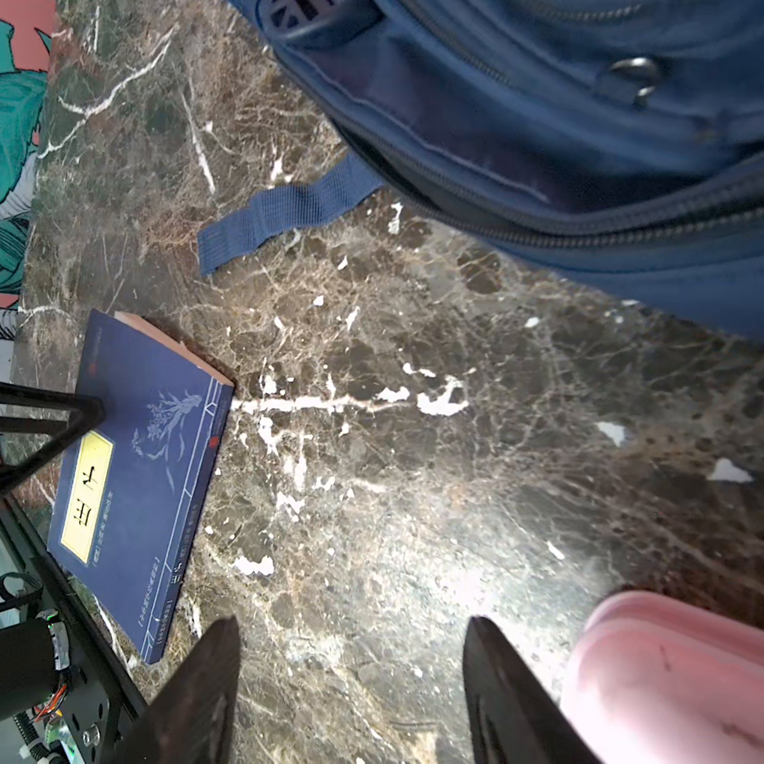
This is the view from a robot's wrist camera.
Facing the lens head-on, would the book be off to your right or left? right
If the gripper must move toward the book, should it shift right or left in the camera image? left
